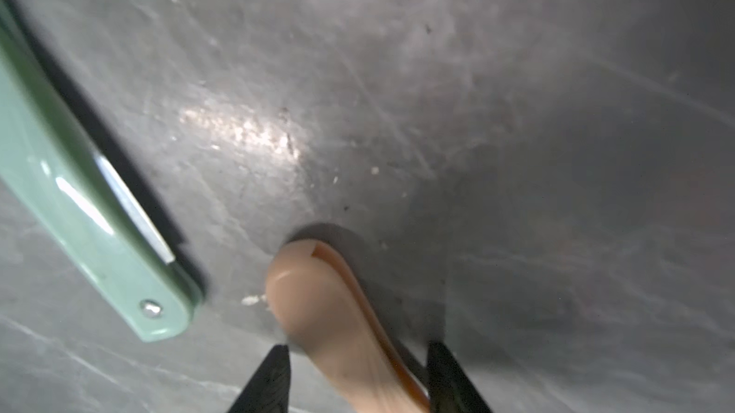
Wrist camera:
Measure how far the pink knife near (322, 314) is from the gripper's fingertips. That's about 25 millimeters.
